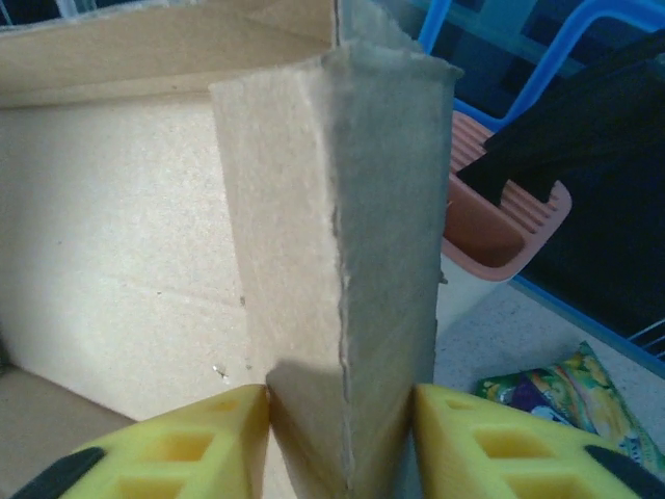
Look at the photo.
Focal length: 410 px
Camera distance of the spot at 534,72?
1: 37.4 centimetres
2: 23.1 centimetres
Answer:
1
Who's farther from the camera here, the spot at 516,343 or the spot at 417,417?
1: the spot at 516,343
2: the spot at 417,417
Answer:
1
How far is the spot at 534,72 from the spot at 189,131?
1: 51.3 centimetres
2: 73.7 centimetres
3: 106.0 centimetres
4: 35.7 centimetres
Answer:
4
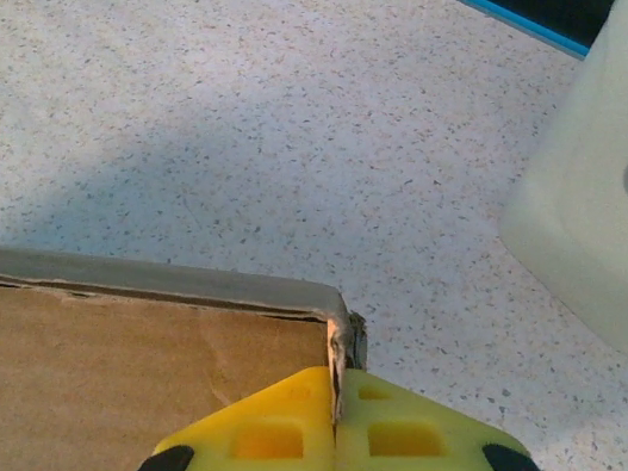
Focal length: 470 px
Camera distance of the spot at 337,125?
1: 78.8 centimetres
2: 51.0 centimetres
3: 33.0 centimetres
Answer:
3
Who's farther from the camera here, the spot at 459,397 or the spot at 171,82?
1: the spot at 459,397
2: the spot at 171,82
Answer:
2
How far is the spot at 465,254 from the spot at 337,125?
1: 4.0 centimetres
2: 12.6 centimetres
3: 7.1 centimetres
4: 2.2 centimetres
Answer:
2
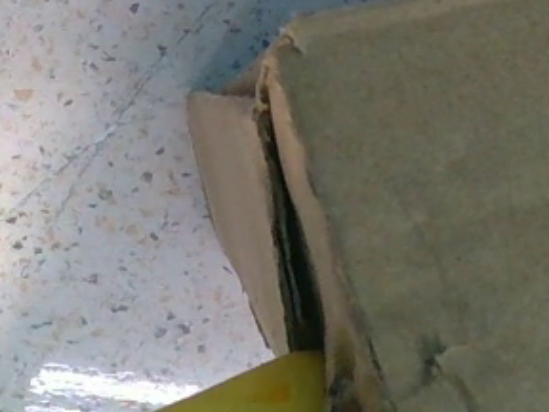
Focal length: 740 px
Camera distance of the spot at 525,233?
1: 7.9 centimetres
2: 15.7 centimetres
Answer:
1
Who's farther from the camera here, the spot at 88,317 or the spot at 517,281?
1: the spot at 88,317
2: the spot at 517,281
Answer:
1
How far is the spot at 378,193 from the spot at 525,134?
Answer:
2.0 centimetres
